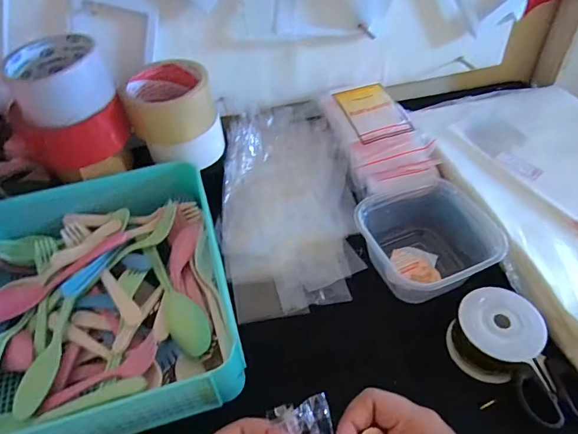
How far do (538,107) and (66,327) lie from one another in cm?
63.3

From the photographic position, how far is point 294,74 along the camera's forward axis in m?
0.565

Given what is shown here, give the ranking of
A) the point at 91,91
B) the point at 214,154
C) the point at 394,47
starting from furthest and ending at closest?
the point at 394,47 > the point at 214,154 > the point at 91,91

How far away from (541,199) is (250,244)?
32.2 cm

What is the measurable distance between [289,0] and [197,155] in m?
0.204

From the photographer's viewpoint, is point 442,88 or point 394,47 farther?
point 442,88

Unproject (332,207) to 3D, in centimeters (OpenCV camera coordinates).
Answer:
(5.1, -1.1, 49.1)

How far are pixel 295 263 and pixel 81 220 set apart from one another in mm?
235

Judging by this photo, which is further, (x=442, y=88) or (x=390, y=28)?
(x=442, y=88)

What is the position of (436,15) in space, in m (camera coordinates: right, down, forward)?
(0.193, -0.263, 0.539)

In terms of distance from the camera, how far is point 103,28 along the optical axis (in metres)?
0.455

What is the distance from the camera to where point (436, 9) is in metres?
0.534

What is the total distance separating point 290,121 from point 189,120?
0.508ft

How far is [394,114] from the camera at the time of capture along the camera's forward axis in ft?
1.683

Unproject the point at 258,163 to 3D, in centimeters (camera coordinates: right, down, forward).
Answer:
(-3.9, -6.7, 51.8)

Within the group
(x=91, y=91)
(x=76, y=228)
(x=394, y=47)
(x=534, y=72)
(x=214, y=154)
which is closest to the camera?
(x=91, y=91)

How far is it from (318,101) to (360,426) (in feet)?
1.347

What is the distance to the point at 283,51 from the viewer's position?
0.534 meters

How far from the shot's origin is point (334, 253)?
0.452 m

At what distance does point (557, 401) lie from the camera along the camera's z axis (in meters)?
0.335

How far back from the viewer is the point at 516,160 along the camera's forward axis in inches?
19.24

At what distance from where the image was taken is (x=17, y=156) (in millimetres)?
454
